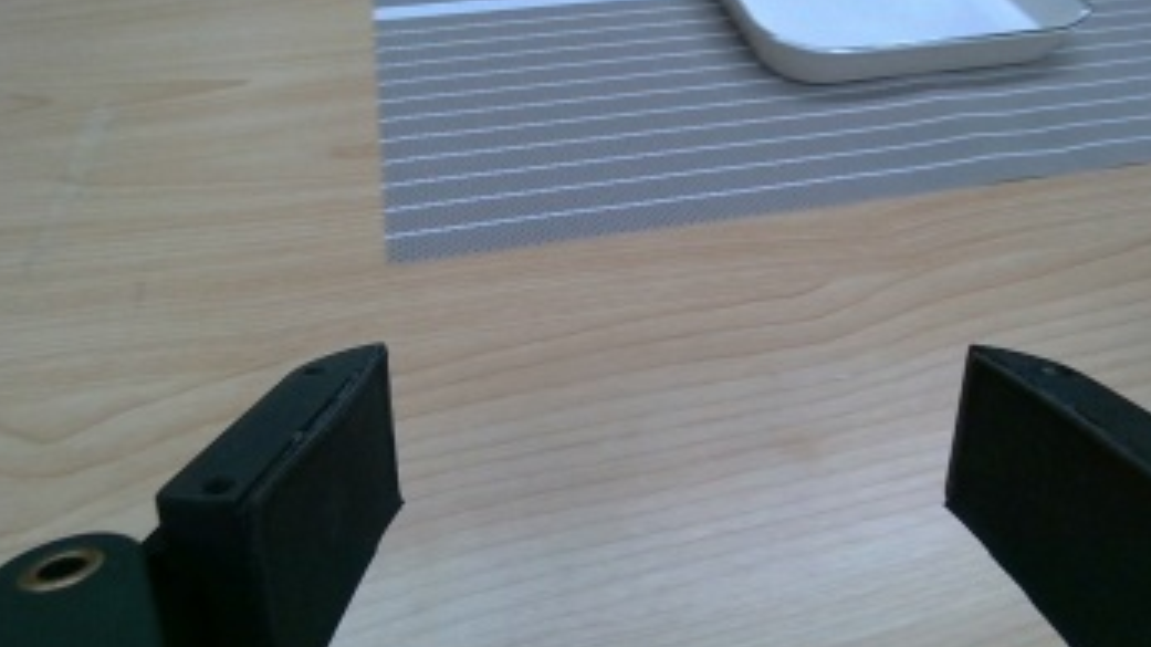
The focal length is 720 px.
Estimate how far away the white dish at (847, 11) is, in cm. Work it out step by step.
Real size ≈ 15.0 cm
Edge pixels: (734, 14), (1086, 14)
Size in the image = 1086 − 734 = 352 px
Depth = focal length × real size ÷ size in the image = 720 × 15.0 ÷ 352 = 30.7 cm
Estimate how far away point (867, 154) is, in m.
0.266
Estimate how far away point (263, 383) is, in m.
0.197
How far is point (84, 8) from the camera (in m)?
0.313
